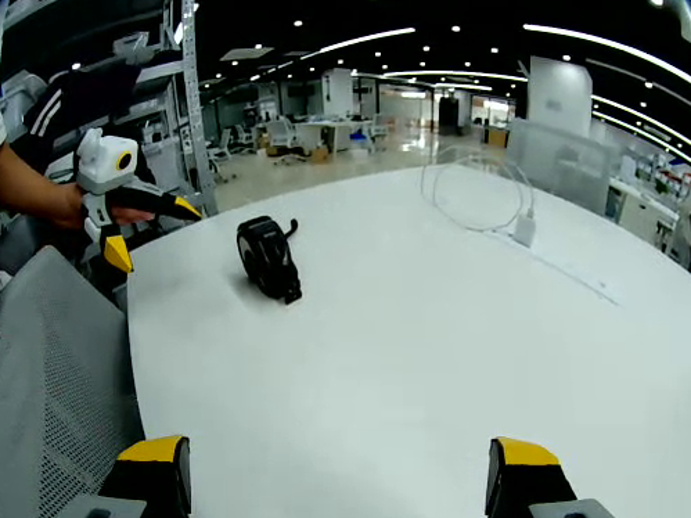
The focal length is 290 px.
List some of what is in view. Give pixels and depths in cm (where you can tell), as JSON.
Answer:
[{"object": "small dark tape measure", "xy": [272, 258], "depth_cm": 32.2}, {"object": "grey mesh chair", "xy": [18, 402]}]

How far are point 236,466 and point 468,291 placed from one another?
310mm

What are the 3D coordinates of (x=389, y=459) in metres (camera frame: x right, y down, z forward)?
(0.032, 0.138, 0.168)

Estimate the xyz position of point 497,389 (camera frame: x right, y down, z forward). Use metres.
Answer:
(0.134, 0.110, 0.212)

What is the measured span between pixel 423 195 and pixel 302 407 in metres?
0.57

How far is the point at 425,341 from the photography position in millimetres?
270

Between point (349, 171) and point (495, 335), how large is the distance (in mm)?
3661

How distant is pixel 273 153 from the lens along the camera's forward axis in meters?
4.80

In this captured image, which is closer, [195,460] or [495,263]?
[195,460]

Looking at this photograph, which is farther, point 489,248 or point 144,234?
point 144,234

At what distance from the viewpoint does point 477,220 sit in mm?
534

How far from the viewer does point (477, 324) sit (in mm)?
286

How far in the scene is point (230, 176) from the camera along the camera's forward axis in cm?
391.2

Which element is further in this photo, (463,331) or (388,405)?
(463,331)

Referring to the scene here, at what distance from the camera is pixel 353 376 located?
23.7 centimetres

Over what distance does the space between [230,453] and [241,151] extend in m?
5.67

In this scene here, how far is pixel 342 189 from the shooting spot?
2.336ft

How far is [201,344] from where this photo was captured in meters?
0.27
